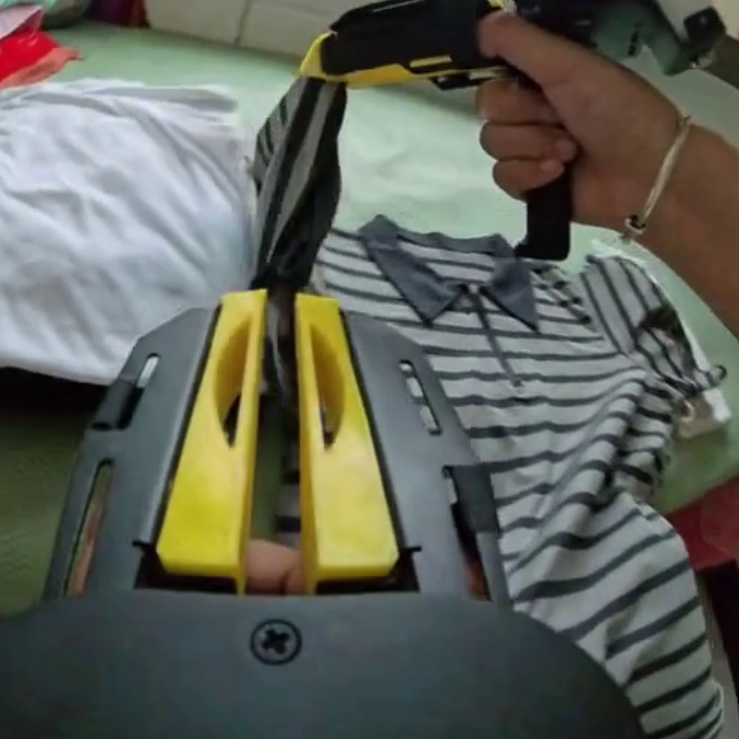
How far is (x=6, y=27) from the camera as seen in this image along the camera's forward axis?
36.9cm

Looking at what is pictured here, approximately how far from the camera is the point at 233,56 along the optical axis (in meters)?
0.93

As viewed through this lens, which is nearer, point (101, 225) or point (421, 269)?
point (101, 225)

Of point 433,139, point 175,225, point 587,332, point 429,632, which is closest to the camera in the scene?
point 429,632

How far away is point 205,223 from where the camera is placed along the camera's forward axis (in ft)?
0.92

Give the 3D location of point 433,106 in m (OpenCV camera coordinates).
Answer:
(0.237, -0.828, 1.195)

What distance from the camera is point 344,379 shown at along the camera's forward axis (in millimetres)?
94

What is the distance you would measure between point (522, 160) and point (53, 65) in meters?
0.90

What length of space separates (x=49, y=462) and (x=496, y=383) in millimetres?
372

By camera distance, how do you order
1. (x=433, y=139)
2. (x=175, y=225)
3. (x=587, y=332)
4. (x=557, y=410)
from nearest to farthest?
(x=175, y=225) → (x=557, y=410) → (x=587, y=332) → (x=433, y=139)

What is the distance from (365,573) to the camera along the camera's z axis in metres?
0.07

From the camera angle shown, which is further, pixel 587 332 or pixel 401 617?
pixel 587 332

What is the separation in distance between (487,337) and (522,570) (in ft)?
0.78

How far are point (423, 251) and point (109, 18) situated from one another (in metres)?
1.30

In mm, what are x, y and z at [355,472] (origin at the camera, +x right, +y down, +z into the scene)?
(-2, 19, 79)

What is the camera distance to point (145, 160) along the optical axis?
0.870 ft

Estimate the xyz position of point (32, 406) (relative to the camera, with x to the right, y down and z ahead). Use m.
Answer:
(-0.206, 0.029, 0.207)

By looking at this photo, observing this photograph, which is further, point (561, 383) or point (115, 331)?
point (561, 383)

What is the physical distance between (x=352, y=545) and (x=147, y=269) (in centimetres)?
23.8

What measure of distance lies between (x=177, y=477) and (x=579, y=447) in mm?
397

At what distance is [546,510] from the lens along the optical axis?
0.34 metres

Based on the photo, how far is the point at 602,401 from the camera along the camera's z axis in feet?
1.40

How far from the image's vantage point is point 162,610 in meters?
0.05
